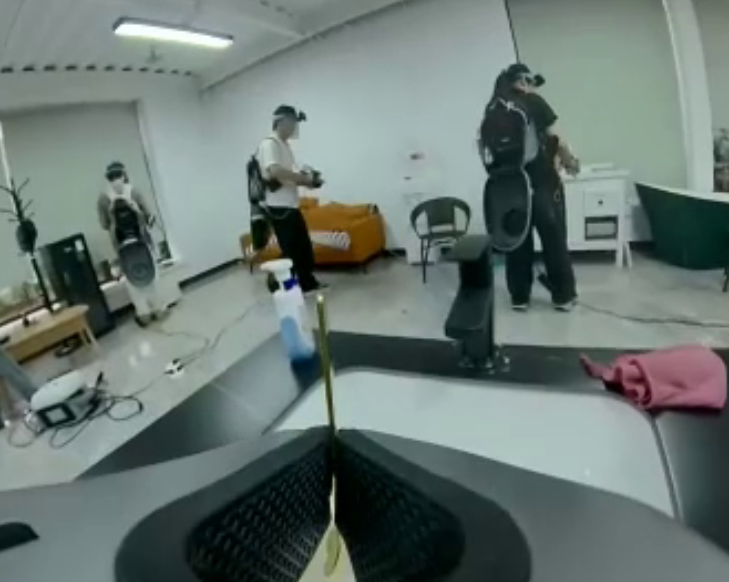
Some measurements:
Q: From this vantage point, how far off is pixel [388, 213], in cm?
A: Approx. 349.8 centimetres
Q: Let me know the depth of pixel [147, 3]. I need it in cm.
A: Approx. 173.4 centimetres
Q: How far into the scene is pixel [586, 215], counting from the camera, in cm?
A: Approx. 242.1 centimetres
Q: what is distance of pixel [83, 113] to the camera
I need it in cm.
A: Approx. 258.0 centimetres
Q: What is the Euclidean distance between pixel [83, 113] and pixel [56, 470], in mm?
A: Approx. 3498 millimetres
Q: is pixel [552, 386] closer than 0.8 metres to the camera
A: Yes
